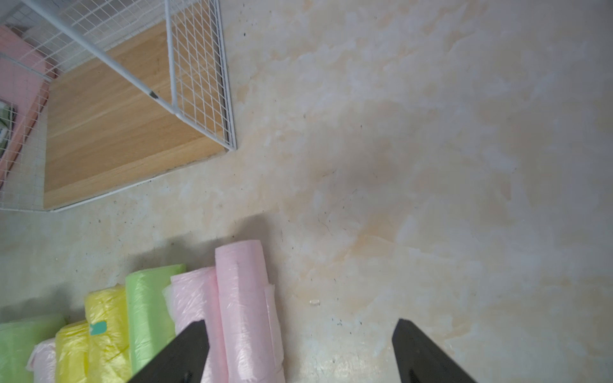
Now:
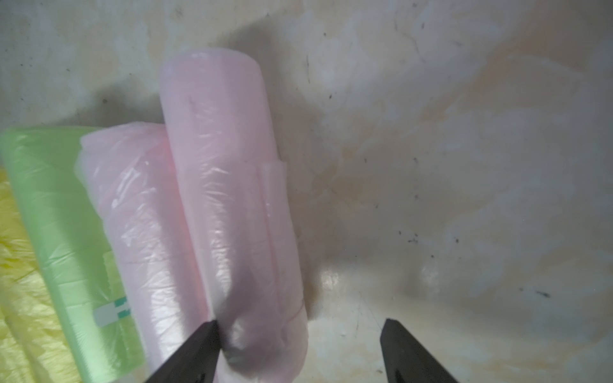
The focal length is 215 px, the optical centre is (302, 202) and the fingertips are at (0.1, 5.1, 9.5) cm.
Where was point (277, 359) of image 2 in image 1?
out of view
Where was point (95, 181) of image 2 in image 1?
[177, 298]
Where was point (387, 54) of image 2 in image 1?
[316, 231]
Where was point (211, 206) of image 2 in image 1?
[238, 312]
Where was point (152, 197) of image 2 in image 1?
[204, 305]
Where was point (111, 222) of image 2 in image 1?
[181, 320]
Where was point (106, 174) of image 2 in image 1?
[184, 294]
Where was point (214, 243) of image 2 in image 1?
[237, 330]
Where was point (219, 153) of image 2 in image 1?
[243, 285]
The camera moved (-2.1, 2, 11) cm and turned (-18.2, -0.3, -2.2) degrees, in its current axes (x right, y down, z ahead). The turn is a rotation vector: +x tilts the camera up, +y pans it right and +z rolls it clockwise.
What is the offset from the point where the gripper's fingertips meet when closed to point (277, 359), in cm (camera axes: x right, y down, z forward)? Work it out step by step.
Match in image 1: out of view, so can't triangulate
Depth ≈ 9.1 cm
Right of the camera ≈ -1.1 cm
Down from the camera ≈ 6.2 cm
From the fingertips = (right, down, depth) − fingertips = (-1.1, 6.2, 9.1) − (0.1, 5.1, 9.5) = (-1.2, 1.1, -0.4) cm
Would closing now pinch that exact spot? yes
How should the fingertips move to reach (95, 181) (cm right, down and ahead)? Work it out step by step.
Match in image 1: (177, 298)
Lens distortion: small
Corrected for the turn = (177, 298) rotated by (18.2, 0.3, 2.2) degrees = (186, 220)
Shift in x = 186 − 95 = 91 px
Pixels from centre = 186 − 302 = -116 px
Depth = (focal length × move right − pixels from centre × move ahead) ÷ shift = (215 × (-2.1) − (-116) × 11) ÷ 91 = (-451.5 − (-1276)) ÷ 91 = 824.5 ÷ 91 = 9.1 cm
Right of the camera = (x − centre x) × depth ÷ focal length = (95 − 302) × 9.1 ÷ 215 = -8.8 cm
Down from the camera = (y − centre y) × depth ÷ focal length = (181 − 202) × 9.1 ÷ 215 = -0.9 cm
From the fingertips = (right, down, depth) − fingertips = (-8.8, -0.9, 9.1) − (0.1, 5.1, 9.5) = (-8.9, -6.0, -0.4) cm
Would closing now pinch that exact spot? no
